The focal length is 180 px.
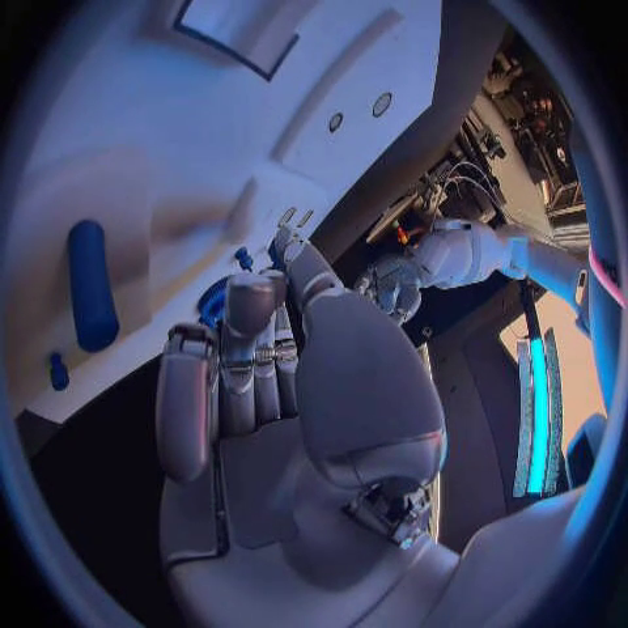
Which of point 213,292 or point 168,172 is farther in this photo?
point 213,292

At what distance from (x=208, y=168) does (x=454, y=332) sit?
2.891 m

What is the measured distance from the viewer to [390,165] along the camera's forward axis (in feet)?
0.760

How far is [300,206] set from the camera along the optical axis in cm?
16.5

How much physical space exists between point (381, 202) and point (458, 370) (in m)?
2.136

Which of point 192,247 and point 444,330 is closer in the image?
point 192,247

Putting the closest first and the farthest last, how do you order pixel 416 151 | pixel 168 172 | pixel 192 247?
1. pixel 168 172
2. pixel 192 247
3. pixel 416 151

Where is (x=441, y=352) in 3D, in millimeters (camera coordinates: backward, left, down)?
(-2056, -1863, 433)

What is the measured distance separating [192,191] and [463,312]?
3.013 meters

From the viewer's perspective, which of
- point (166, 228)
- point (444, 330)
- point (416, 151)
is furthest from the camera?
point (444, 330)

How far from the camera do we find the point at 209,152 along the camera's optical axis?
0.066 meters

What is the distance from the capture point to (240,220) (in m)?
0.120

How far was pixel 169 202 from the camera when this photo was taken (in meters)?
0.069

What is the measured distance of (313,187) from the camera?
15.6 centimetres

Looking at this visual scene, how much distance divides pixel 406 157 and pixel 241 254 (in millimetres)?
305

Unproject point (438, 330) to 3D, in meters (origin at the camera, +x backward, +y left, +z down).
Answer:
(-2.314, -2.021, 0.202)

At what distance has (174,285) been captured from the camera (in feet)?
0.407

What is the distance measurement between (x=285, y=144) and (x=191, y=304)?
6.24 inches

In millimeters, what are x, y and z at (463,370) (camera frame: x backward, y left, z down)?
(-1529, -1777, 523)

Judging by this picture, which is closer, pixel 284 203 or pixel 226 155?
pixel 226 155

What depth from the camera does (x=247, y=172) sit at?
3.72 inches

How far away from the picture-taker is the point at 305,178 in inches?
5.29
